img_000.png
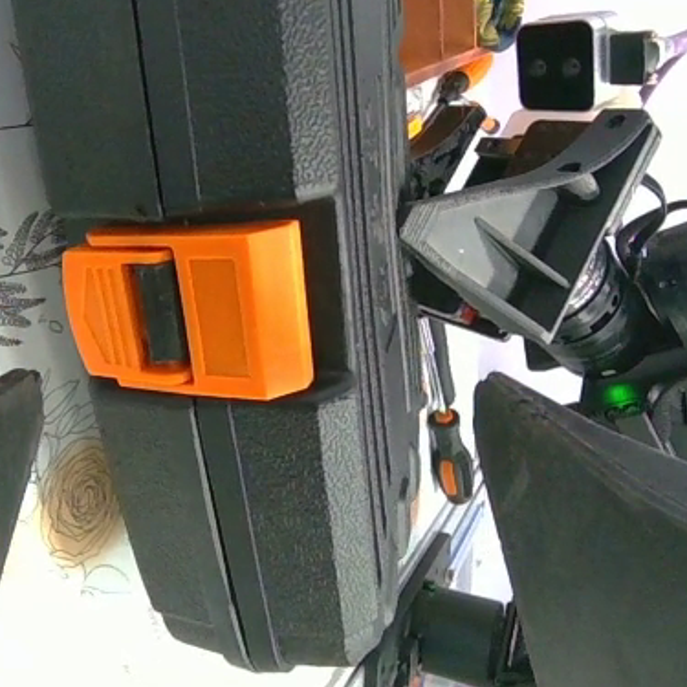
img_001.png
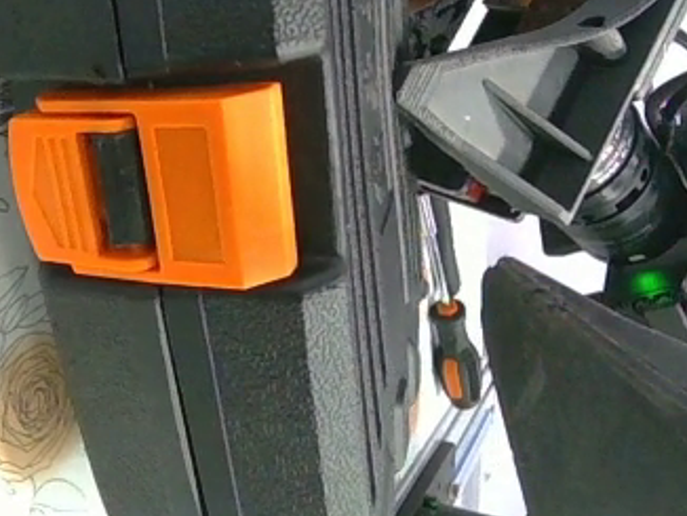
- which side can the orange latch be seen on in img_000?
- Left
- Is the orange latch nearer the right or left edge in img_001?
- Left
